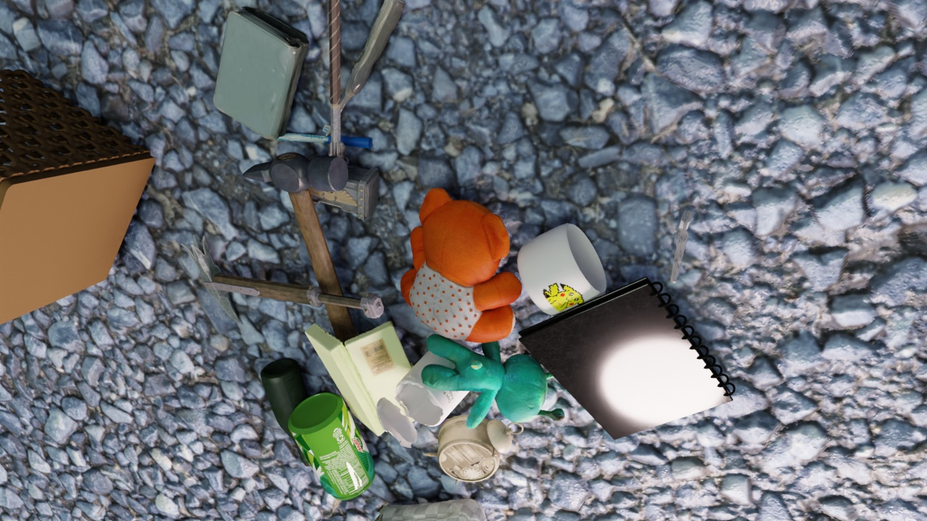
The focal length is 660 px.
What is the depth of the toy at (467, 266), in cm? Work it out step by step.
Edge pixels: (444, 190), (444, 337)
Actual size across the view ≈ 17.5 cm
Size in pixels = 337 - 190 = 147 px
Depth = focal length · actual size / size in pixels = 660 · 17.5 / 147 = 78.6 cm
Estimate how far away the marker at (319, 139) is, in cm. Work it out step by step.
Edge pixels: (278, 137), (372, 143)
Actual size across the view ≈ 11.6 cm
Size in pixels = √((372 - 278)² + (143 - 137)²) = 94 px
Depth = focal length · actual size / size in pixels = 660 · 11.6 / 94 = 81.4 cm
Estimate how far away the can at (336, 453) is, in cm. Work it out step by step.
Edge pixels: (307, 398), (360, 495)
Actual size across the view ≈ 15.9 cm
Size in pixels = √((360 - 307)² + (495 - 398)²) = 111 px
Depth = focal length · actual size / size in pixels = 660 · 15.9 / 111 = 94.5 cm
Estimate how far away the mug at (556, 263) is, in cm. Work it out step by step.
Edge pixels: (522, 286), (597, 253)
Actual size across the view ≈ 9.4 cm
Size in pixels = √((597 - 522)² + (286 - 253)²) = 82 px
Depth = focal length · actual size / size in pixels = 660 · 9.4 / 82 = 75.7 cm
